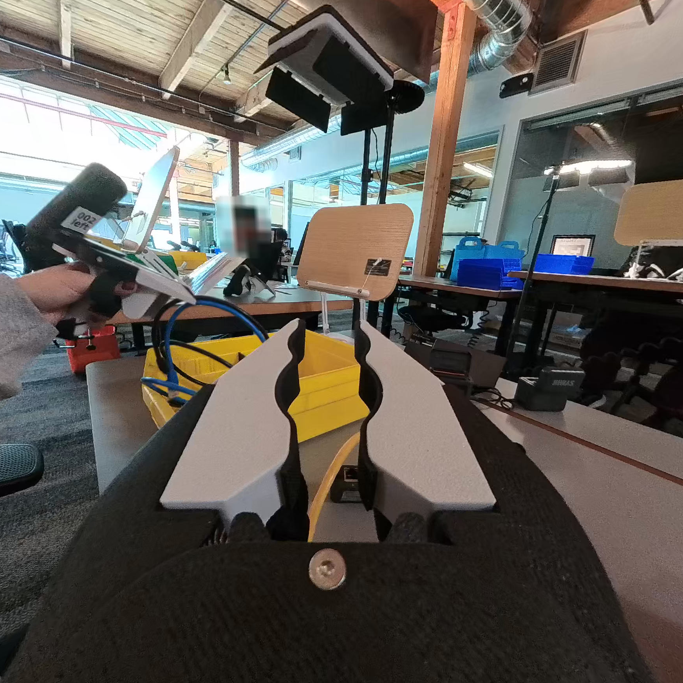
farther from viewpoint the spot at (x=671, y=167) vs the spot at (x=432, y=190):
spot at (x=432, y=190)
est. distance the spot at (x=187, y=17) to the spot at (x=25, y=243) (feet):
17.3
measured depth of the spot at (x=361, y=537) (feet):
1.0
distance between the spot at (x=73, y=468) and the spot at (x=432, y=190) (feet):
10.7
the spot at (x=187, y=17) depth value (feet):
12.4
